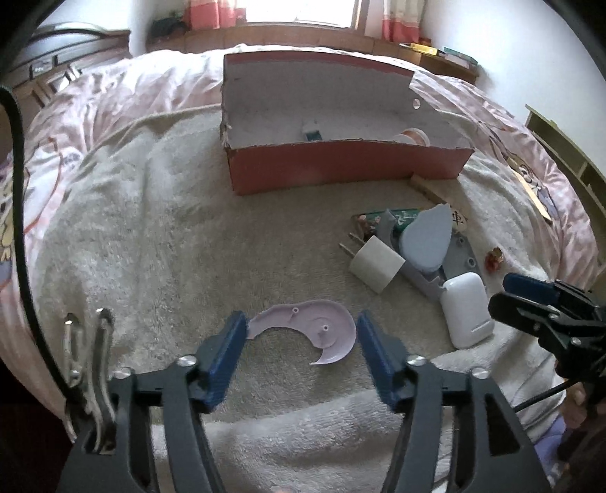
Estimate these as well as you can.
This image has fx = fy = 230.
In terms of distance to the camera, between the spot at (226, 332) and the lilac shell near (308, 332) the larger belongs to the lilac shell near (308, 332).
The actual distance between the lilac shell near (308, 332) and the spot at (479, 370) is close to 0.101 metres.
The spot at (242, 339) appears at a camera distance of 0.104 metres.
